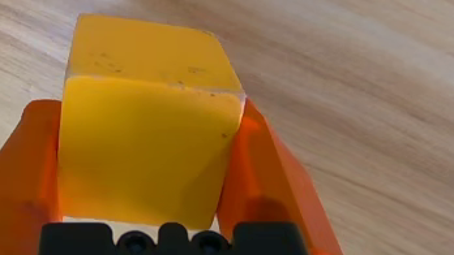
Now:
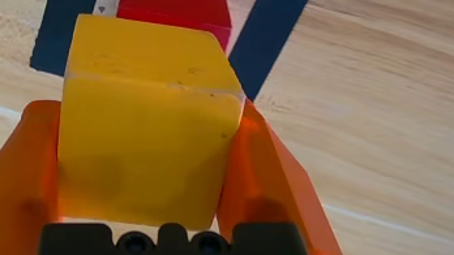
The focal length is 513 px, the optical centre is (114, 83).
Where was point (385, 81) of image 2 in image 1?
[2, 80]
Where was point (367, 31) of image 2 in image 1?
out of view
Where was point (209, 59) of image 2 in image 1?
moved
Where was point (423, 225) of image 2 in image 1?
out of view
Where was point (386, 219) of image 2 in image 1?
hidden
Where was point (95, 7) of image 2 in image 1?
out of view
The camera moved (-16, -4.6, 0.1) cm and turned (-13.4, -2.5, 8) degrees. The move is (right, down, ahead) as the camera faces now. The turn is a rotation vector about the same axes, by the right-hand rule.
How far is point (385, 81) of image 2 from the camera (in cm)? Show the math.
Match in image 1: (2, 80)
Lens distortion: small
Corrected for the turn = (2, 80) rotated by (13.4, 2.5, -8) degrees = (15, -27)
Disparity in x = 15 − 385 = -370 px
Pixels from centre = 15 − 114 = -99 px
Depth = (focal length × move right − pixels from centre × move ahead) / disparity = (513 × (-16) − (-99) × 0.1) / (-370) = (-8208 − (-9.9)) / (-370) = -8198.1 / (-370) = 22.2 cm
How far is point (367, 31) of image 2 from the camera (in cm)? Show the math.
Match in image 1: out of view, so can't triangulate
Depth ≈ 20.9 cm
